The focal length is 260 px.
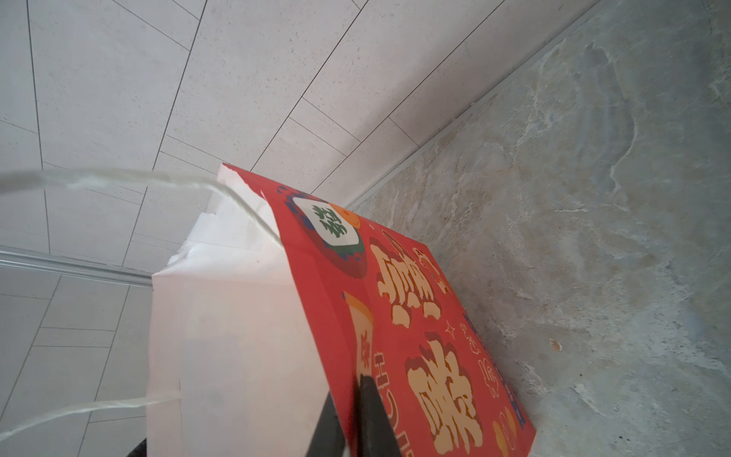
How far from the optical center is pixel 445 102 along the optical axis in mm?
402

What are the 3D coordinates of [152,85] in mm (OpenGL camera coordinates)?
(-262, 197, -336)

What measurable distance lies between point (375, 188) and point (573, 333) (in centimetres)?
36.7

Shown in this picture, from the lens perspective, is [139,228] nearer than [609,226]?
No

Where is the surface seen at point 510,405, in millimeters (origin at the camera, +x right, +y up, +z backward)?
(139, -131, -224)

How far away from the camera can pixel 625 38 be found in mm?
268

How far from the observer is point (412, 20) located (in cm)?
30.9

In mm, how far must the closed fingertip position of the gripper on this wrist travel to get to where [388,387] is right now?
30

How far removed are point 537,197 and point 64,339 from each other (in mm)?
970

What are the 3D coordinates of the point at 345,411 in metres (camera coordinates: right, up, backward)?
(-0.002, -0.046, -0.076)

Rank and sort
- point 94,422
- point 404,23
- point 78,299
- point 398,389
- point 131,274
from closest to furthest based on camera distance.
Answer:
point 398,389, point 404,23, point 94,422, point 78,299, point 131,274

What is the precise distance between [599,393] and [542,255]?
12.2 centimetres

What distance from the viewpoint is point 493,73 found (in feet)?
1.218

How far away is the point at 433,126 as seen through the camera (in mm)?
437

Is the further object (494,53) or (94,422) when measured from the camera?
(94,422)

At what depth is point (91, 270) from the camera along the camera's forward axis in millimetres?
656

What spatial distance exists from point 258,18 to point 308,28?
0.056 meters

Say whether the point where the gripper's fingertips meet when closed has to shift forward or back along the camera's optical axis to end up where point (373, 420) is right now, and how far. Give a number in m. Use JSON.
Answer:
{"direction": "back", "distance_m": 0.023}

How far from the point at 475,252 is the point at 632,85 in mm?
212

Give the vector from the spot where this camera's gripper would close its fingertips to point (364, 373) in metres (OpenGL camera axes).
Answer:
(0.005, 0.006, -0.001)

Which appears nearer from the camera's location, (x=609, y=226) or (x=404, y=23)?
(x=609, y=226)

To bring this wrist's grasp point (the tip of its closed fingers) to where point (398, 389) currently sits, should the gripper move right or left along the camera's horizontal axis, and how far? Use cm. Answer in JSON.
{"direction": "right", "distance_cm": 2.2}

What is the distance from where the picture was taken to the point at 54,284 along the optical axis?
24.35 inches

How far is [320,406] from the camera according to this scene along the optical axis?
0.207m

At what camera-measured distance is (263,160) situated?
1.514 feet

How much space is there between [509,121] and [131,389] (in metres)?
0.955

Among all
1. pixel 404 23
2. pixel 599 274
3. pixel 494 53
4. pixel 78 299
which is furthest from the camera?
pixel 78 299
